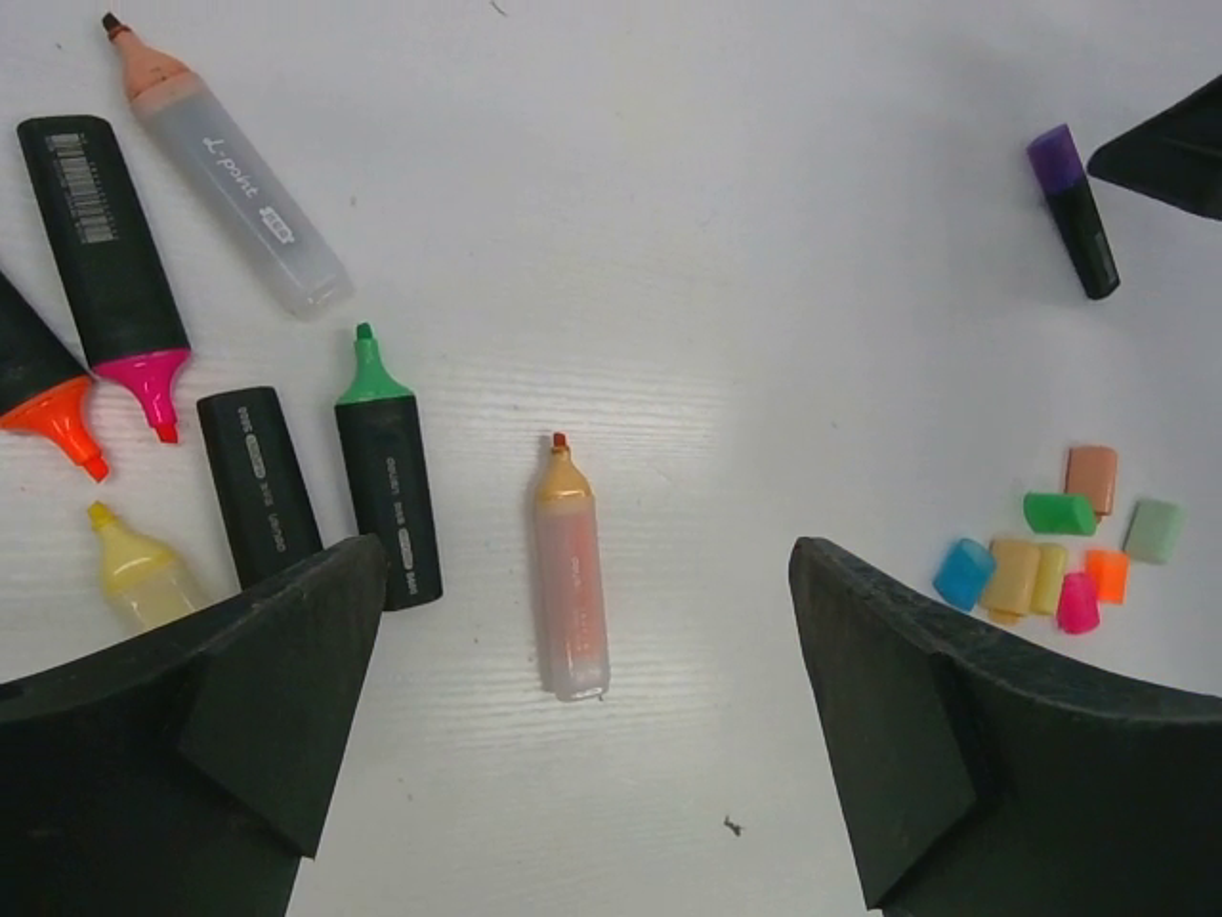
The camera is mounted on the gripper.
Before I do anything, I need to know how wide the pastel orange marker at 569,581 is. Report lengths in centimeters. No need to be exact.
2 cm
